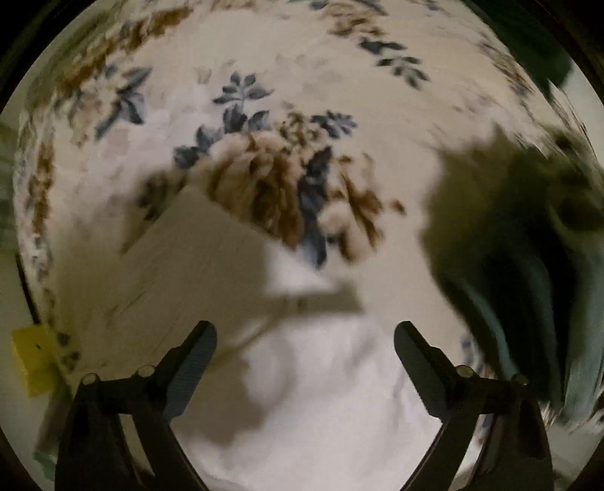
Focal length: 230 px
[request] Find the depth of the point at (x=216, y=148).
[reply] 145 mm
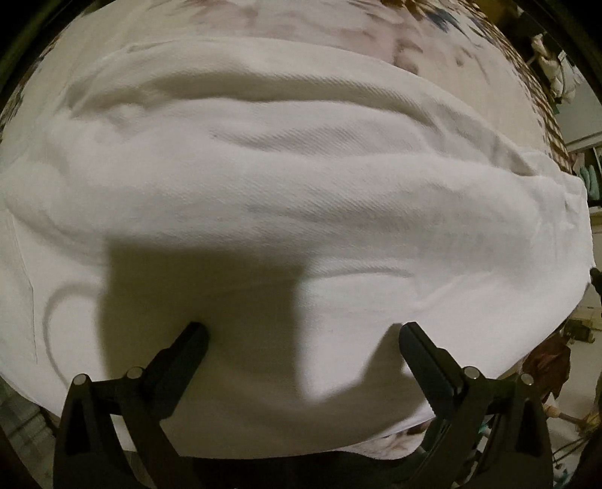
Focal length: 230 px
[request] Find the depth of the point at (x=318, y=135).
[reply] 89 mm
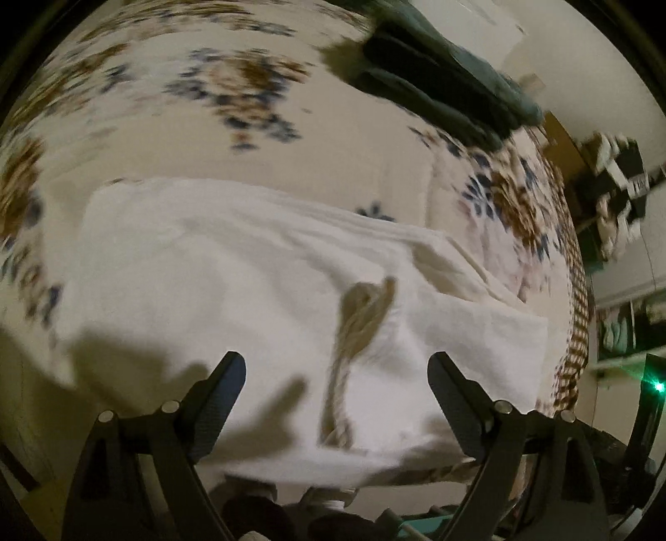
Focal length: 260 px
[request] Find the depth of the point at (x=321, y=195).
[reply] 227 mm
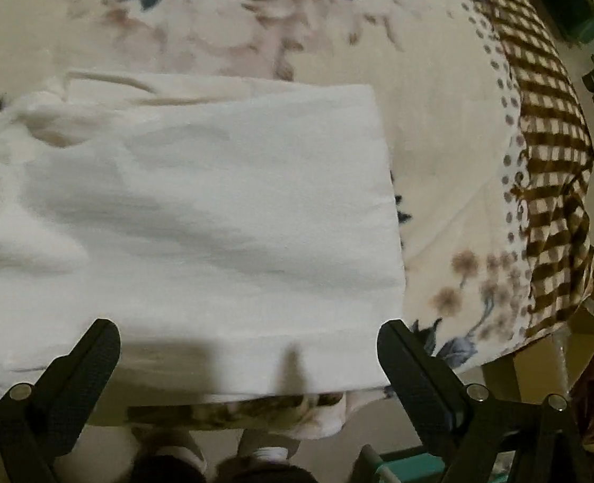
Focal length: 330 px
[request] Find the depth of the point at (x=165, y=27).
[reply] 202 mm
